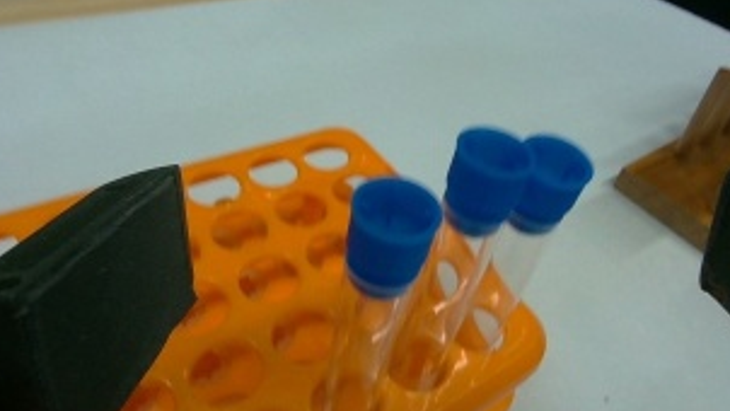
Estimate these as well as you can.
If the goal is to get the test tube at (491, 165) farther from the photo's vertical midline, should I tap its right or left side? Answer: left
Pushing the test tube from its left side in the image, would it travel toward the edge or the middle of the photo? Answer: the edge
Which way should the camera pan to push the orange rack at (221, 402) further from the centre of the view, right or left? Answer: right
